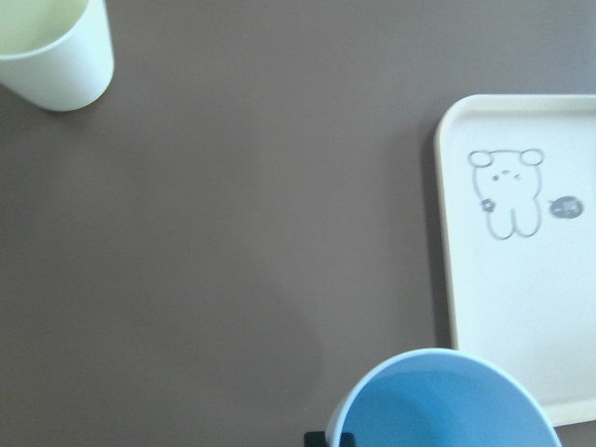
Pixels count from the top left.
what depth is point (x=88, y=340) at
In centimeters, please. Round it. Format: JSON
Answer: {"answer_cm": 25}
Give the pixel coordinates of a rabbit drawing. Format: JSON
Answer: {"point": [506, 191]}
